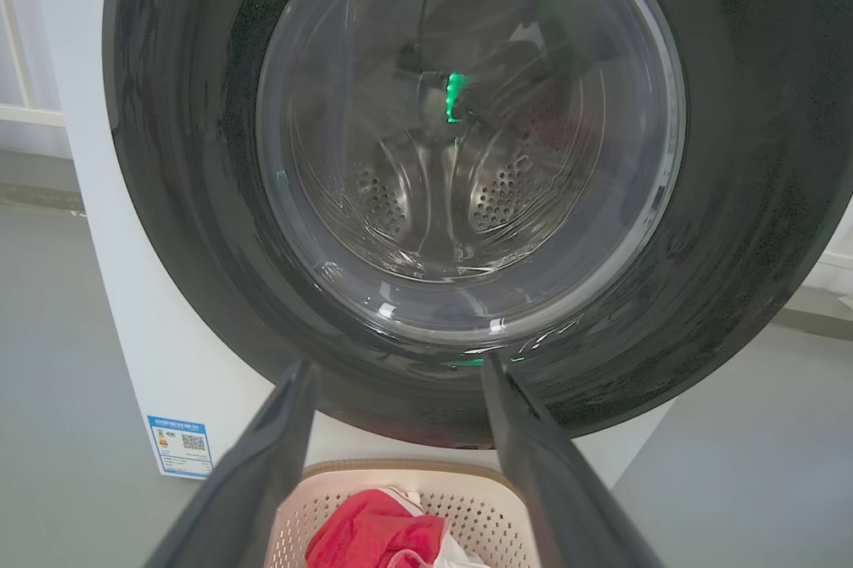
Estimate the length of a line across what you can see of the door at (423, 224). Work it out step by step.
Real size ~ 45.6 cm
Edge pixels: (143, 224), (837, 224)
Size in pixels = 837 - 143 = 694 px
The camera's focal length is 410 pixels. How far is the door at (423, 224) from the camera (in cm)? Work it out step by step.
Depth = focal length * real size / size in pixels = 410 * 45.6 / 694 = 26.9 cm
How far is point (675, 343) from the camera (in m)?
0.325
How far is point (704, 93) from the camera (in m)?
0.256
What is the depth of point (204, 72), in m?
0.251
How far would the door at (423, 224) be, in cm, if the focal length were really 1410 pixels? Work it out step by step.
Depth = focal length * real size / size in pixels = 1410 * 45.6 / 694 = 92.6 cm
